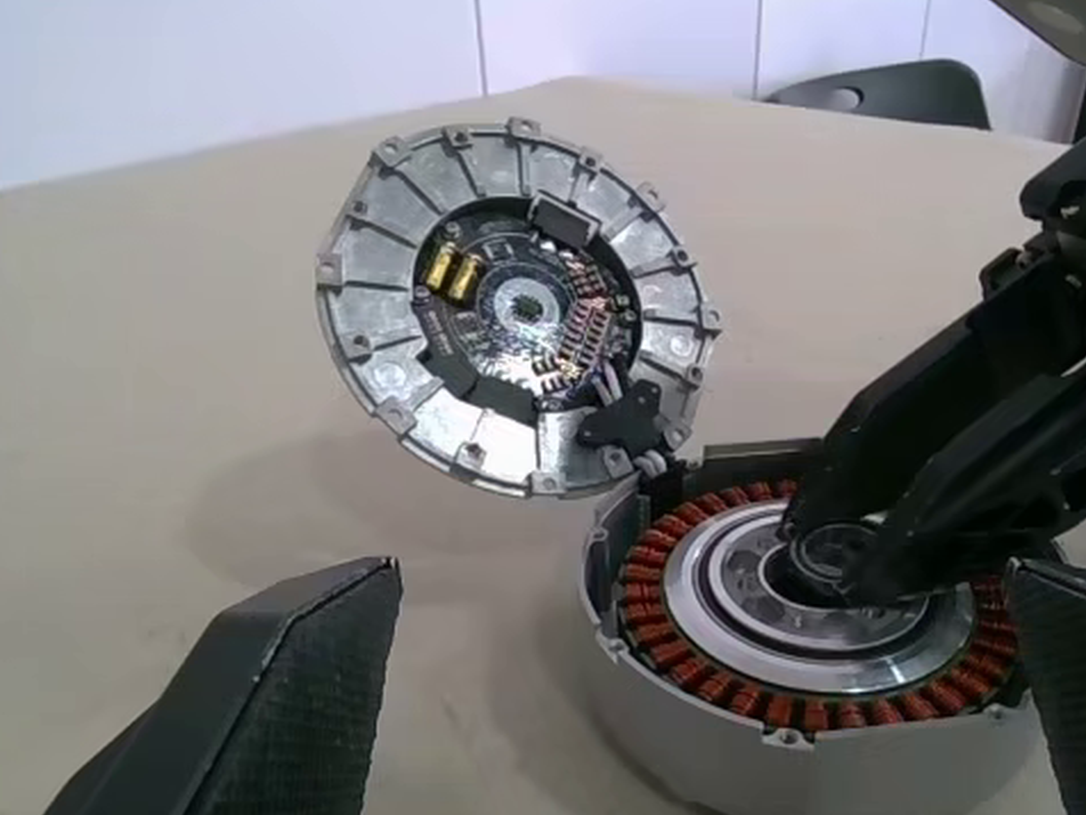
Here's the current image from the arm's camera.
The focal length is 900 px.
Hey, could you tell me where the lid sits relative to the gripper camera? Give me x, y, z in cm, with the axes defined as x right, y down, z forward. Answer: [-4.6, -5.4, 19.2]
I need the 3D location of the housing in the camera's coordinate frame (x right, y down, z forward). What is it in cm? Answer: [2.9, 3.9, 14.0]
